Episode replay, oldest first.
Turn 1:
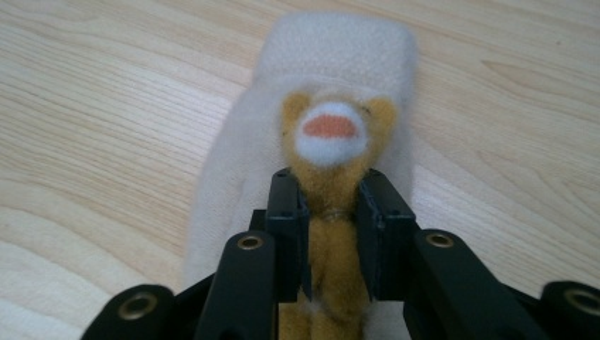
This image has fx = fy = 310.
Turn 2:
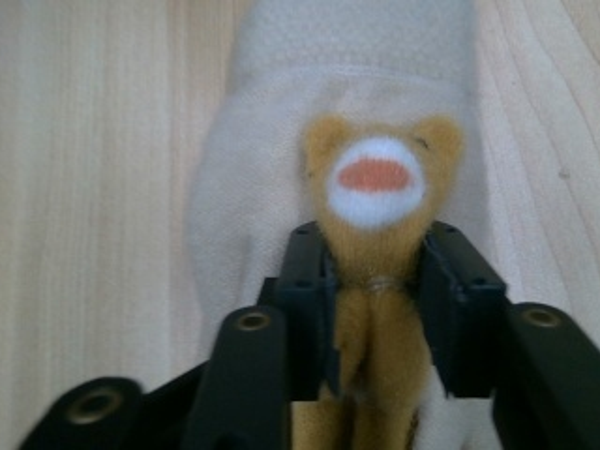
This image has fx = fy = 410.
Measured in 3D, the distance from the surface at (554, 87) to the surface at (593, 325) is 9.1 cm.
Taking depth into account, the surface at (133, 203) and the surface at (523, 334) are 14.1 cm apart.
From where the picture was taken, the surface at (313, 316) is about 7.4 cm away.
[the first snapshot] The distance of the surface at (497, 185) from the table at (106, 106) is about 19.4 cm.
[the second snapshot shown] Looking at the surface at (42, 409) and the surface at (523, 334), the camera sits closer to the surface at (523, 334).
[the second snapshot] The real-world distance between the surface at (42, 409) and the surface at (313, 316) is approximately 13.0 cm.
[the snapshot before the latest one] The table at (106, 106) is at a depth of 15.6 cm.
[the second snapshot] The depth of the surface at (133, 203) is 16.0 cm.
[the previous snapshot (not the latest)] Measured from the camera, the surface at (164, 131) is 15.1 cm away.
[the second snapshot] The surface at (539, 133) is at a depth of 14.8 cm.
